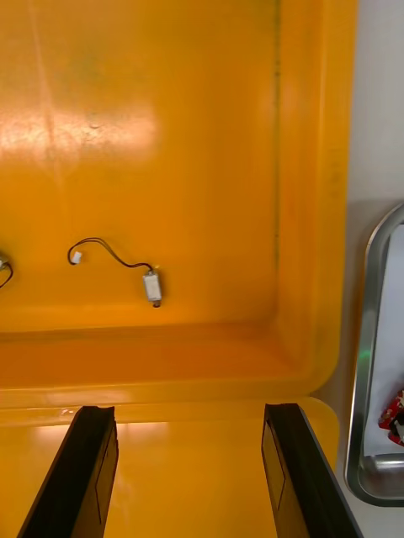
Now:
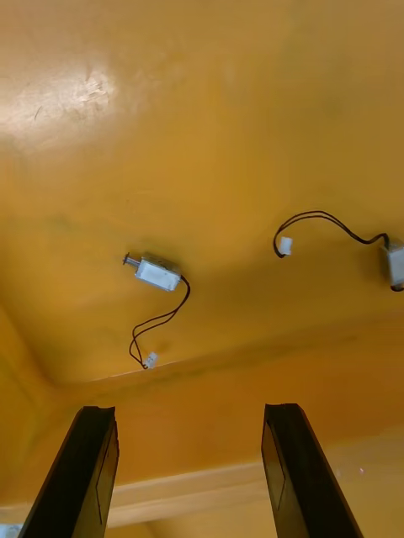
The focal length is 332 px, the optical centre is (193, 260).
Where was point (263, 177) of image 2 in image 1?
[65, 208]
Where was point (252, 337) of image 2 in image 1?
[56, 323]
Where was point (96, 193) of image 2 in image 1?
out of view
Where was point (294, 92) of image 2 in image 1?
[85, 160]
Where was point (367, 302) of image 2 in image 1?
[138, 312]
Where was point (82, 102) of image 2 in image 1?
out of view
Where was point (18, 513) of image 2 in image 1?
out of view
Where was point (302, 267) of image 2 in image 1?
[91, 276]
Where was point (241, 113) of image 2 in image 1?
[52, 165]
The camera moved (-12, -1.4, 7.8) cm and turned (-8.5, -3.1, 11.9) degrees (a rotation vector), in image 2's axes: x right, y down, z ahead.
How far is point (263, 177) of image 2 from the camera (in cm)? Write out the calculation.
Same point in image 1: (65, 208)
Lens distortion: small
With the camera's turn undone = (65, 208) rotated by (8.5, 3.1, -11.9) degrees = (69, 184)
Parallax in x = 69 − 263 = -194 px
Pixels from centre = 69 − 193 = -124 px
Depth = (focal length × move right − pixels from centre × move ahead) / parallax = (332 × (-12) − (-124) × 7.8) / (-194) = (-3984 − (-967.2)) / (-194) = -3016.8 / (-194) = 15.6 cm
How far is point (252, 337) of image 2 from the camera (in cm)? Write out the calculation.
Same point in image 1: (56, 323)
Lens distortion: small
With the camera's turn undone = (56, 323) rotated by (8.5, 3.1, -11.9) degrees = (89, 296)
Parallax in x = 89 − 252 = -163 px
Pixels from centre = 89 − 193 = -104 px
Depth = (focal length × move right − pixels from centre × move ahead) / parallax = (332 × (-12) − (-104) × 7.8) / (-163) = (-3984 − (-811.2)) / (-163) = -3172.8 / (-163) = 19.5 cm
